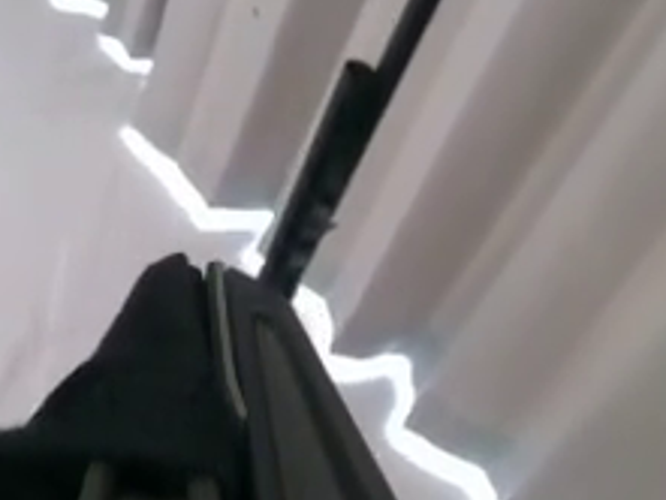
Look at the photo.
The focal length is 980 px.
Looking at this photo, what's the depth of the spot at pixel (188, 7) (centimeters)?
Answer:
approximately 170 cm
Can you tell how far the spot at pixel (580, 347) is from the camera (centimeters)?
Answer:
approximately 132 cm
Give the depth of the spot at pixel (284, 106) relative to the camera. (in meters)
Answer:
approximately 1.60 m
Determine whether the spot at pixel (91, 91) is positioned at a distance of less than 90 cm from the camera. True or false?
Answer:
false
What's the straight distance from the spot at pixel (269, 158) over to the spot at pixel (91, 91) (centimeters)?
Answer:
approximately 45 cm
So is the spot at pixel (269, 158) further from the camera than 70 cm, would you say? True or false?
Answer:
true
